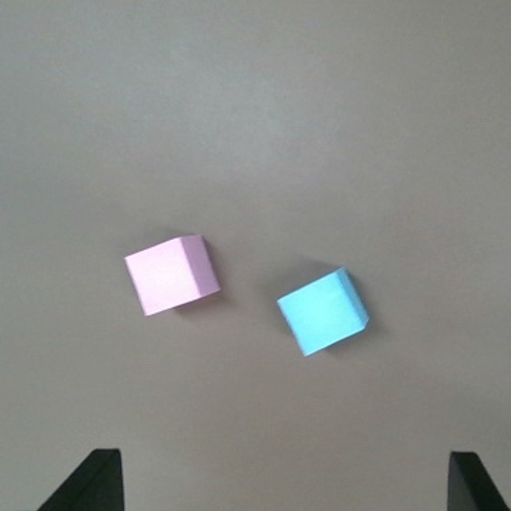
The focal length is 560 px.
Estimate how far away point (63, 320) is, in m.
0.624
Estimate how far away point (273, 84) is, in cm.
56.0
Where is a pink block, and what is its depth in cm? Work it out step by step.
Pixel: (170, 271)
Endpoints: (135, 286), (208, 260)
Apparent size = √((208 - 135)² + (286 - 260)²) = 77 px
Actual size ≈ 7.6 cm
Distance = focal length · actual size / apparent size = 560 · 7.6 / 77 = 55.3 cm
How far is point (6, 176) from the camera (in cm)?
61.5
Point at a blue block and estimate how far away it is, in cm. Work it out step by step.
Pixel: (323, 311)
Endpoints: (311, 284), (338, 341)
Apparent size = √((338 - 311)² + (341 - 284)²) = 63 px
Actual size ≈ 5.9 cm
Distance = focal length · actual size / apparent size = 560 · 5.9 / 63 = 52.4 cm
